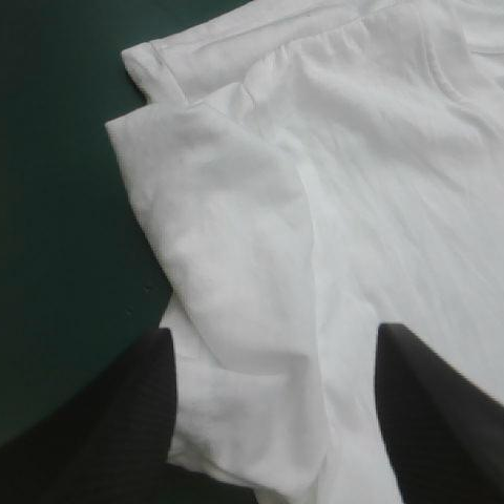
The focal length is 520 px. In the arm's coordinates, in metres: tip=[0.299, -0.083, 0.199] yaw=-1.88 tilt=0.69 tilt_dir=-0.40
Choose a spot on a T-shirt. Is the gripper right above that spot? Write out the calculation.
T-shirt: pixel (255, 243)
Where the gripper would land: (258, 382)
Gap right in the image ≈ -0.001 m
Gap up in the image ≈ 0.059 m
Image right, in the arm's axes = (cos(yaw), sin(yaw)) = (cos(-1.88), sin(-1.88)) = (-0.304, -0.953)
Image up, in the arm's axes = (-sin(yaw), cos(yaw)) = (0.953, -0.304)
Move = gap right * image right + gap up * image up = -0.001 * (-0.304, -0.953) + 0.059 * (0.953, -0.304) = (0.057, -0.017) m
New position = tip + move = (0.299, -0.083) + (0.057, -0.017) = (0.356, -0.100) m
Length of the move = sqrt(0.057^2 + (-0.017)^2) = 0.059 m
Lined up (within 0.02 m)? 0.059 >= 0.02, so no
